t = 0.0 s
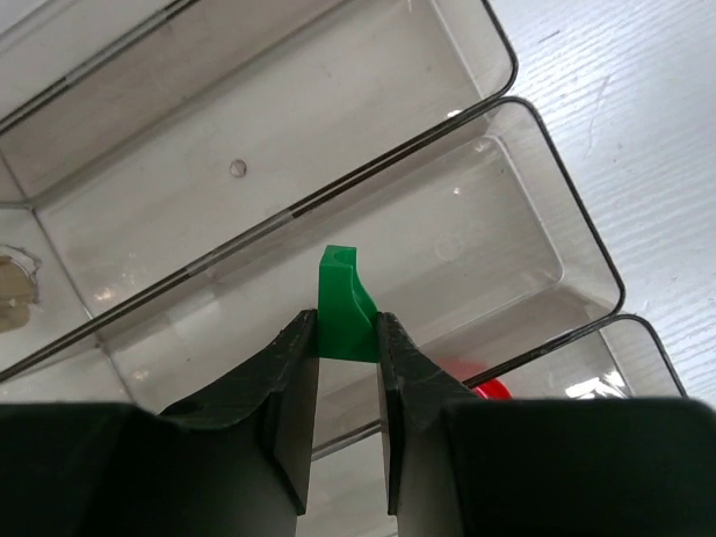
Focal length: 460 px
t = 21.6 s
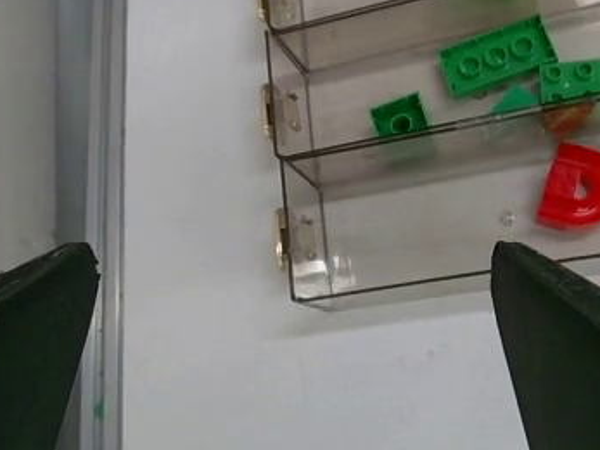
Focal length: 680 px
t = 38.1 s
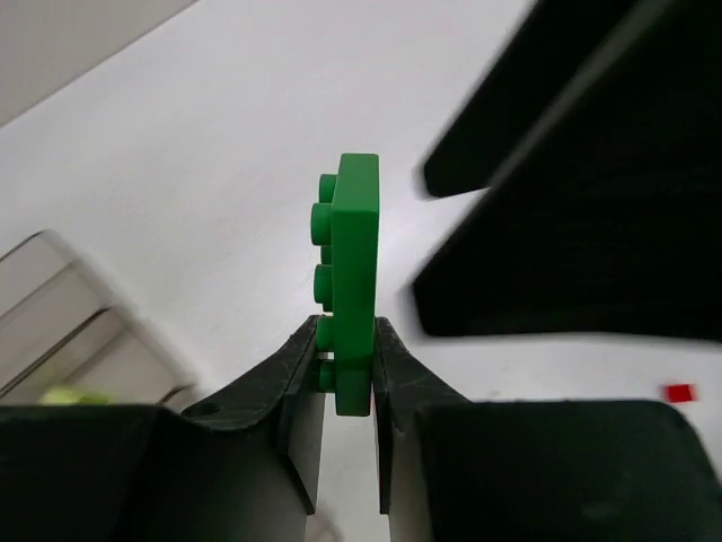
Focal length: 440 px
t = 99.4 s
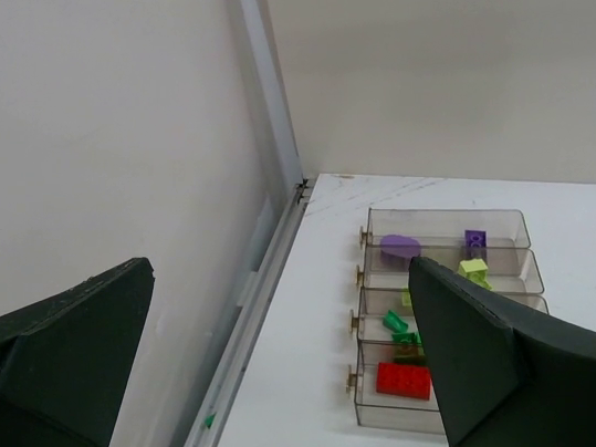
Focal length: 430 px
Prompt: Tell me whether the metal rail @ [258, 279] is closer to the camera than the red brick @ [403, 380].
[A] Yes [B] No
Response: B

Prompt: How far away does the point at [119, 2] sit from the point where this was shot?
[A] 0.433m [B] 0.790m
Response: A

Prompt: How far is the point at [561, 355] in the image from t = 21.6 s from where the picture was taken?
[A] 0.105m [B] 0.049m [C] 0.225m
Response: A

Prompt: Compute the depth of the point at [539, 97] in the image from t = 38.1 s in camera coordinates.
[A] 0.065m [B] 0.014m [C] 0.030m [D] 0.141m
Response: D

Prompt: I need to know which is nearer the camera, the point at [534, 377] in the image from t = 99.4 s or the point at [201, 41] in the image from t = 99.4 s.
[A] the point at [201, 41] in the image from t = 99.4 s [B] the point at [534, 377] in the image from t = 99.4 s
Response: B

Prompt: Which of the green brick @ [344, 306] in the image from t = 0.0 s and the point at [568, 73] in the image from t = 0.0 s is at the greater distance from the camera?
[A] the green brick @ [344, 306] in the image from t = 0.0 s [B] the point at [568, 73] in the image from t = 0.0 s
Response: B

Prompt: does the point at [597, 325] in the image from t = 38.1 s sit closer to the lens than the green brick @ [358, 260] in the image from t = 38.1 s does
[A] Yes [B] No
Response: A

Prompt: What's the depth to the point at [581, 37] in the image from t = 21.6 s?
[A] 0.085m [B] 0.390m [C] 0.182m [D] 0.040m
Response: B

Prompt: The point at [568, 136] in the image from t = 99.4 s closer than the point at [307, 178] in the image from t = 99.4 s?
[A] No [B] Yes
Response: B

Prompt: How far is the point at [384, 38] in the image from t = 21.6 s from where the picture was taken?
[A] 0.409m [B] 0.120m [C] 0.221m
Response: A

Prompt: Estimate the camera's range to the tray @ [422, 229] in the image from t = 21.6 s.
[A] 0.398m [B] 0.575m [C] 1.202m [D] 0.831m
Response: A

